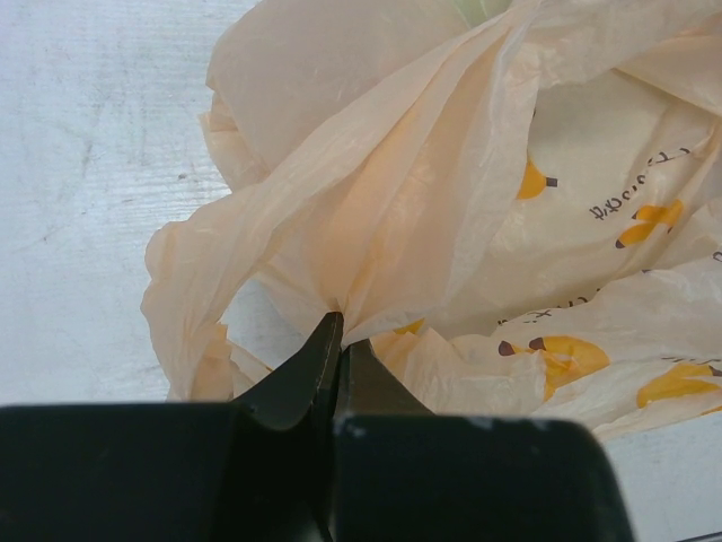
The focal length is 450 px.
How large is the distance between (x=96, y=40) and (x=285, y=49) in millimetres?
100

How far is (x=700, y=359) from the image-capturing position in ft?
0.689

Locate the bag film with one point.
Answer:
(451,203)

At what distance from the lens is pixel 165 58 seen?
0.769 feet

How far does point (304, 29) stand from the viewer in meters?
0.224

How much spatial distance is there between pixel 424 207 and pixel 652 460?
0.276 metres

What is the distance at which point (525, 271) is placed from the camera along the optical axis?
27.1cm

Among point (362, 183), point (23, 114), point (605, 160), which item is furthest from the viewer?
point (605, 160)

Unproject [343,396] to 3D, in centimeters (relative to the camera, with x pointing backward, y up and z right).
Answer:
(-8.3, -2.2, -0.3)

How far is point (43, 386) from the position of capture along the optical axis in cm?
23.2

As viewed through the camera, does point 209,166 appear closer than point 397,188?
No

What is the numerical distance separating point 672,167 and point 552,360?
16.2 centimetres

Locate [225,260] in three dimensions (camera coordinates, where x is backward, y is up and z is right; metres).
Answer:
(-0.156, 0.006, -0.047)

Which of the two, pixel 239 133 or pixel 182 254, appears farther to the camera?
pixel 239 133

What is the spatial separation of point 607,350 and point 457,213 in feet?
0.393

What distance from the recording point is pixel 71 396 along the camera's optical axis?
9.23 inches

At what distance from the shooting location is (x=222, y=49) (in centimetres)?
23.1

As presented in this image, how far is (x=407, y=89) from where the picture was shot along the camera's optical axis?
160 mm
